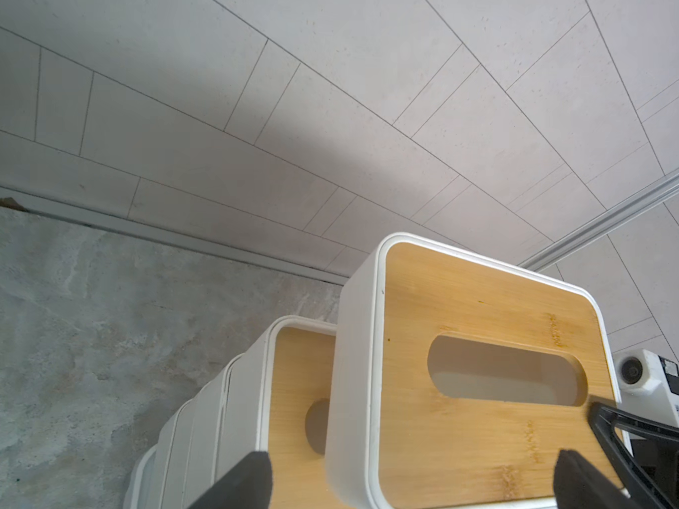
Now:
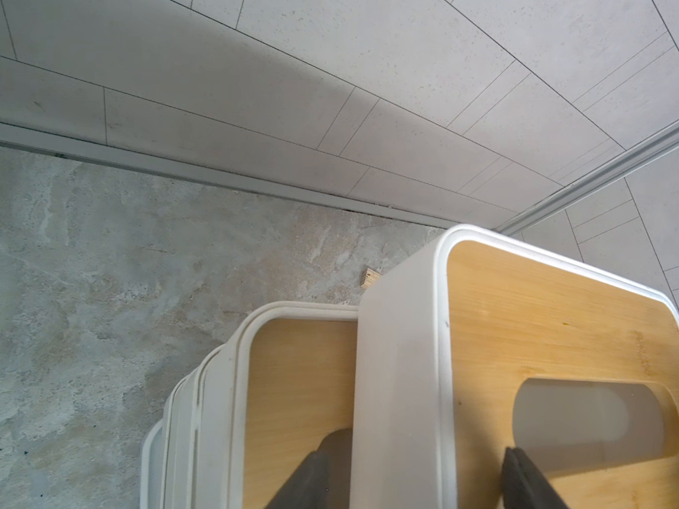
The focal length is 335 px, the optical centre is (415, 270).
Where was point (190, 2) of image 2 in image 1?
[225, 127]
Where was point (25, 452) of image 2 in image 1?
[17, 480]
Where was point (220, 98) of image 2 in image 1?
[231, 189]
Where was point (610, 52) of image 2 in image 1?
[527, 173]
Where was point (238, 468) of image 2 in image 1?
[265, 409]
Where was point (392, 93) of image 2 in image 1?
[367, 192]
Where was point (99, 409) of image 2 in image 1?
[89, 444]
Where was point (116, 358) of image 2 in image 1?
[110, 398]
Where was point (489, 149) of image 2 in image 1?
[444, 236]
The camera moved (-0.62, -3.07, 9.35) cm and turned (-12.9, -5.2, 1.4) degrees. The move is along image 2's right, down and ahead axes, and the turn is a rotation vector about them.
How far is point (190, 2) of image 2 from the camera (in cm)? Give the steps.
Same point in image 1: (225, 127)
Lens distortion: small, but non-square pixels can throw off triangulation
Depth ~ 30.2 cm
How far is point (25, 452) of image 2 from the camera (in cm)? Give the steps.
Same point in image 1: (17, 480)
Lens distortion: small, but non-square pixels can throw off triangulation
Depth ~ 28.0 cm
